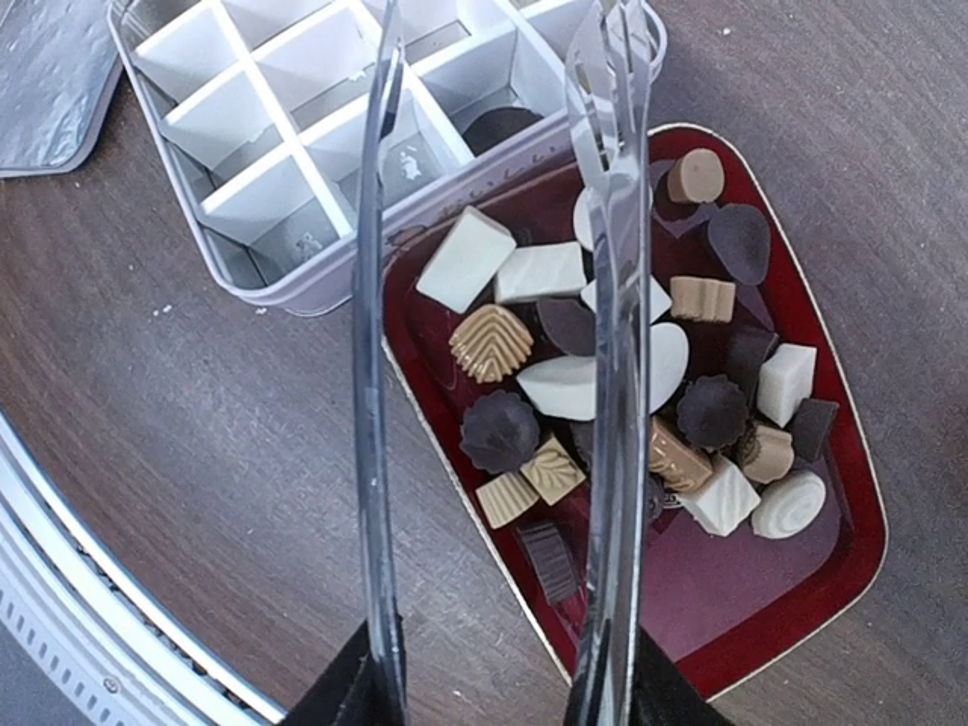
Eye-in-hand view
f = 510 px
(1) Measuring sideways from the red tray at (731, 604), which edge of the frame, left or right, could a ruler reach only in the longest distance?
Solution: left
(2) Which way should a virtual pan shift the view, left or right, so that the red tray at (731, 604) drifts toward the edge?
Solution: left
